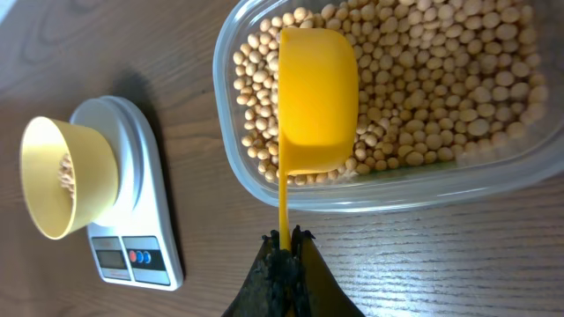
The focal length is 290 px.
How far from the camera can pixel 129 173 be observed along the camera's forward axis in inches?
11.15

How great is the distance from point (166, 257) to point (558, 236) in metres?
0.300

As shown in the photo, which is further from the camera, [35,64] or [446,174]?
[35,64]

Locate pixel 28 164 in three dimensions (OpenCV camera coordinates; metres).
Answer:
(-0.269, 0.008, 0.304)

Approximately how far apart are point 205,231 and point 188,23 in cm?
20.4

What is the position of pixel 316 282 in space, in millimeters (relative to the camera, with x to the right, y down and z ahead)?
(9, 29, 66)

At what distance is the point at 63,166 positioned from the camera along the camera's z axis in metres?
0.321

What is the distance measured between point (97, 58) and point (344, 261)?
38.5cm

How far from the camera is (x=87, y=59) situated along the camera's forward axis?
1.254 feet

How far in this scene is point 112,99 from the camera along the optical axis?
1.023 feet

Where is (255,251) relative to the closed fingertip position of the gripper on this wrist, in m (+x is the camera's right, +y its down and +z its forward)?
(-0.021, 0.048, 0.156)

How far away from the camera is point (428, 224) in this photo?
0.585ft

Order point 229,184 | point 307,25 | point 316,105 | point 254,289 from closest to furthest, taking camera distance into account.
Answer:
1. point 254,289
2. point 316,105
3. point 307,25
4. point 229,184

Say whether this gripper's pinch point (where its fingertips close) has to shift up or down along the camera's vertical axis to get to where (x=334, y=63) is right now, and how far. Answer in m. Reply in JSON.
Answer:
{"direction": "up", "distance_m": 0.069}

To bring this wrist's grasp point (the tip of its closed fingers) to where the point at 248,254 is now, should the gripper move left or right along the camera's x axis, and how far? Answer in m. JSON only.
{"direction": "left", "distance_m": 0.027}

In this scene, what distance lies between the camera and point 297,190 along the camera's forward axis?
146mm

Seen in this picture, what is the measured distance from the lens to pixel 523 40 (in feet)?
0.387

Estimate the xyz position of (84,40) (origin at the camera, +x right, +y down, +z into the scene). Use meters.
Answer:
(-0.264, -0.157, 0.383)

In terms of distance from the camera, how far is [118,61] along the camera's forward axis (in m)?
0.343

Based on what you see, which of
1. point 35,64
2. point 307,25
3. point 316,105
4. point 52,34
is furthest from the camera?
point 35,64

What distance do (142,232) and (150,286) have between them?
0.064 metres

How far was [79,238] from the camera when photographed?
0.426 m

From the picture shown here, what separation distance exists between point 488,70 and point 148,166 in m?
0.281

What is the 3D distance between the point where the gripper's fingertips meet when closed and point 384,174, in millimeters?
70

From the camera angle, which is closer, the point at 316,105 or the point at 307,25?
the point at 316,105

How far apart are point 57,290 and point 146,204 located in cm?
35.4

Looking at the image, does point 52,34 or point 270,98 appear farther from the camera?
point 52,34
